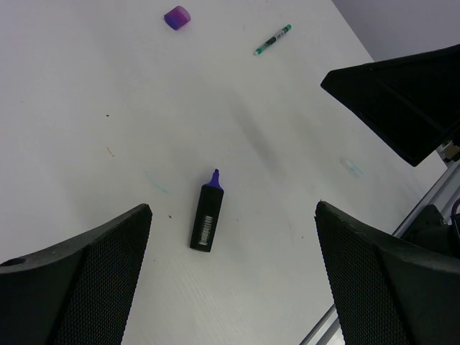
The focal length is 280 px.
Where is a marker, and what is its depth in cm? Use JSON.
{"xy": [211, 195], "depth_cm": 32.7}
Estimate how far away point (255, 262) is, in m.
0.339
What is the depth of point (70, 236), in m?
0.269
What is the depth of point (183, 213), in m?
0.323
